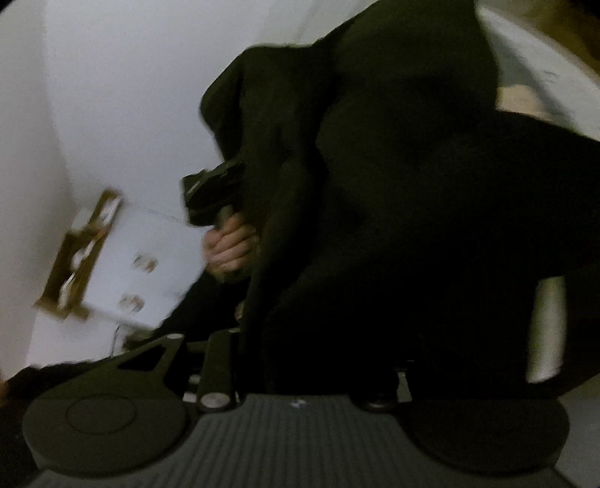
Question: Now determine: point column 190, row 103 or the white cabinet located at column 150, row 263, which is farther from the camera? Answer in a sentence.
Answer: Of point column 190, row 103 and the white cabinet located at column 150, row 263, the more remote from the camera is the white cabinet located at column 150, row 263.

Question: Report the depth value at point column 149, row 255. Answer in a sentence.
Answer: From the lens, point column 149, row 255 is about 2.46 metres away.

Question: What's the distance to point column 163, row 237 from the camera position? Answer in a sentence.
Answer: The z-distance from the camera to point column 163, row 237 is 2.57 metres.

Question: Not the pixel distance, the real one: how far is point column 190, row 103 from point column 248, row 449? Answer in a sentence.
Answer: Point column 190, row 103 and point column 248, row 449 sit about 1.72 metres from each other.

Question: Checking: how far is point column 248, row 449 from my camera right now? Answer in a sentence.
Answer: The depth of point column 248, row 449 is 0.04 metres.

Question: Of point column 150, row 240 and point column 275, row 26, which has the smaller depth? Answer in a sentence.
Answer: Comparing point column 150, row 240 with point column 275, row 26, the nearer to the camera is point column 275, row 26.

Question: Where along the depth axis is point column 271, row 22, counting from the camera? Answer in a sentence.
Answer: The camera depth at point column 271, row 22 is 0.93 metres.

